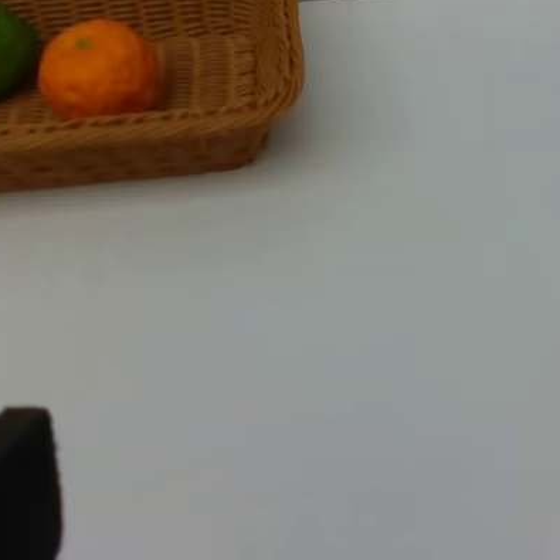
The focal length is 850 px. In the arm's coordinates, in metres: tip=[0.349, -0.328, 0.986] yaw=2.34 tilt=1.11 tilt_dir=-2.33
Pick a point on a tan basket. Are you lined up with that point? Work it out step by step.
Tan basket: pixel (85, 150)
Going straight down, the gripper lands: below the image
Error right in the image ≈ -0.158 m
Error up in the image ≈ 0.297 m
Image right, in the arm's axes = (cos(yaw), sin(yaw)) = (cos(2.34), sin(2.34)) = (-0.696, 0.718)
Image up, in the arm's axes = (-sin(yaw), cos(yaw)) = (-0.718, -0.696)
Move = error right × image right + error up × image up = -0.158 × (-0.696, 0.718) + 0.297 × (-0.718, -0.696) = (-0.103, -0.320) m
Goal = tip + move = (0.349, -0.328) + (-0.103, -0.320) = (0.246, -0.648) m
Distance to move = √((-0.103)² + (-0.320)²) = 0.336 m
Lined up (within 0.02 m)? 0.336 ≥ 0.02, so no
